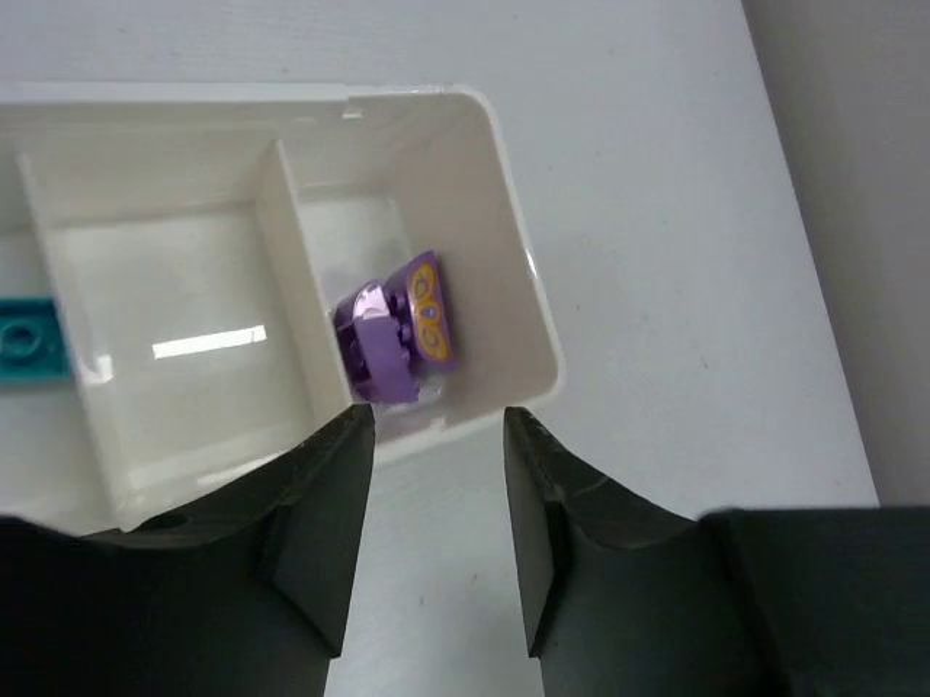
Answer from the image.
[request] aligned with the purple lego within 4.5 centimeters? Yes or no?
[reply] no
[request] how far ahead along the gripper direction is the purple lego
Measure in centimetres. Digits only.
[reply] 10.5
